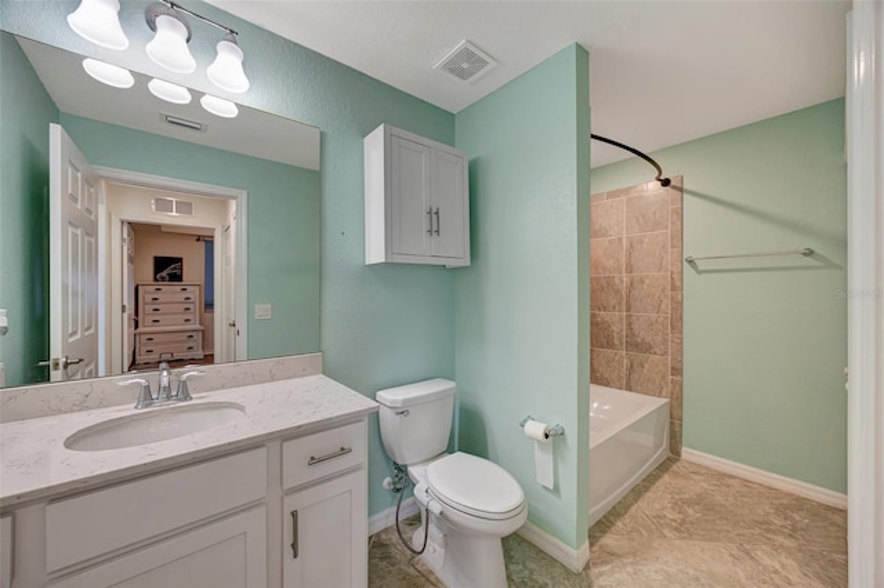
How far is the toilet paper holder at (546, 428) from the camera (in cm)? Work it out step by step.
Endpoints: (519, 422), (563, 435)
Physical span: about 21.5 cm
Span in the image = sqrt((563 - 519)^2 + (435 - 422)^2) = 46 px
Focal length: about 350 px
Depth = focal length * physical span / span in the image = 350 * 21.5 / 46 = 163.6 cm
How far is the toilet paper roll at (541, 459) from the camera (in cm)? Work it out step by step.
Endpoints: (532, 419), (552, 490)
Physical span: about 35.1 cm
Span in the image = sqrt((552 - 532)^2 + (490 - 419)^2) = 74 px
Depth = focal length * physical span / span in the image = 350 * 35.1 / 74 = 166.0 cm
